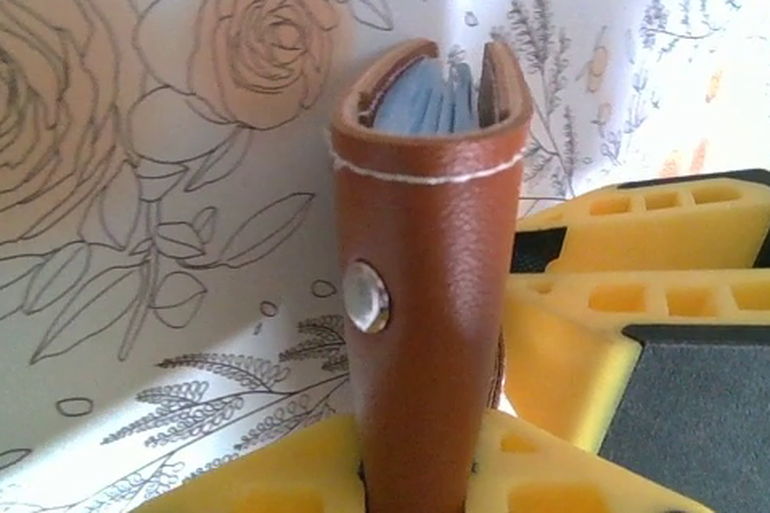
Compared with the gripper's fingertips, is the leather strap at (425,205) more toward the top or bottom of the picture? top
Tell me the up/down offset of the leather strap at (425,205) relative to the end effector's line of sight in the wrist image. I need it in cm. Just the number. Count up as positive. 5.0
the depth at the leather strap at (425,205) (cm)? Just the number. 5.2
